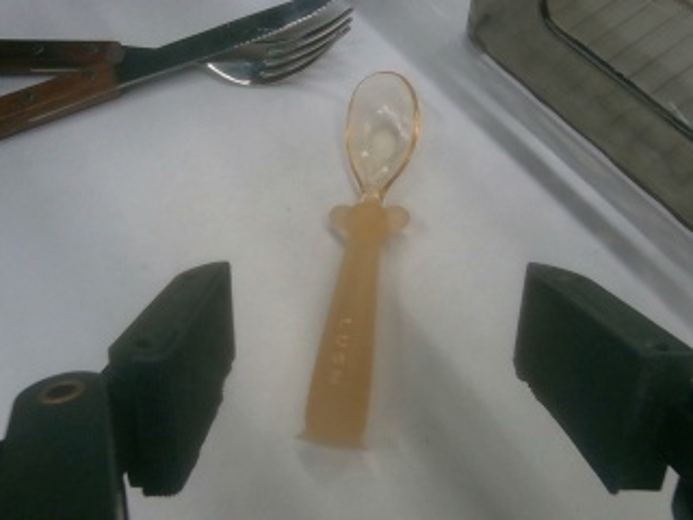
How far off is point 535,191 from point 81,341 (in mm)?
169

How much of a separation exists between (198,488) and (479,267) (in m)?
0.114

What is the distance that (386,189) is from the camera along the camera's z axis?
17.0 centimetres

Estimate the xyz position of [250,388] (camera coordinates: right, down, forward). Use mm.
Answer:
(-31, 42, 151)

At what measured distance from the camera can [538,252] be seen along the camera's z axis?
16.0 centimetres

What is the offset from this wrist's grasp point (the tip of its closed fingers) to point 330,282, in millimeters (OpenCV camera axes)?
(-11, -1, 49)

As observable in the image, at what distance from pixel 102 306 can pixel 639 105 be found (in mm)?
188

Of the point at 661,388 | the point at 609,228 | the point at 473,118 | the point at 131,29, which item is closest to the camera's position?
the point at 661,388

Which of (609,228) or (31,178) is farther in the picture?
(31,178)

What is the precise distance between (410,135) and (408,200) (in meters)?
0.028

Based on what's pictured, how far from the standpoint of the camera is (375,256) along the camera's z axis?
156 millimetres

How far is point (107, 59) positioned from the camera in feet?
0.646

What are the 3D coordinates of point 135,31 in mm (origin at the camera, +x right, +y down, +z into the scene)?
(-98, -106, 215)

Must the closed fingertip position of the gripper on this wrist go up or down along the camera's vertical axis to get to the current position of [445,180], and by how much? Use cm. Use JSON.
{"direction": "up", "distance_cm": 3.7}

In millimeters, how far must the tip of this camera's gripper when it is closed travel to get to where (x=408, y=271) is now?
51

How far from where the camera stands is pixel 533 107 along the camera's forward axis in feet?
0.592

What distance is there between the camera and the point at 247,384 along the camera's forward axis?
151 mm

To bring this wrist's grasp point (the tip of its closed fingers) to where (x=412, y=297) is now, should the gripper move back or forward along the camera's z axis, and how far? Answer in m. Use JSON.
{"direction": "forward", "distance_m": 0.045}

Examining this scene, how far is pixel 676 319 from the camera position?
148 mm

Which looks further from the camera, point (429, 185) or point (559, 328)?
point (429, 185)

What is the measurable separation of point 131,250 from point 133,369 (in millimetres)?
122

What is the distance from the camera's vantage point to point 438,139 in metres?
0.179

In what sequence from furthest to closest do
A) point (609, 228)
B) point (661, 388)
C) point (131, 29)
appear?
1. point (131, 29)
2. point (609, 228)
3. point (661, 388)

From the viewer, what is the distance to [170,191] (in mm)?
181

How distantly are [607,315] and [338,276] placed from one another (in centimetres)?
8.9

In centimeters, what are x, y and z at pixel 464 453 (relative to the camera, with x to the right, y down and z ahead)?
(3.5, 5.7, 13.9)

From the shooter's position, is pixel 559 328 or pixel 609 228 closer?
pixel 559 328
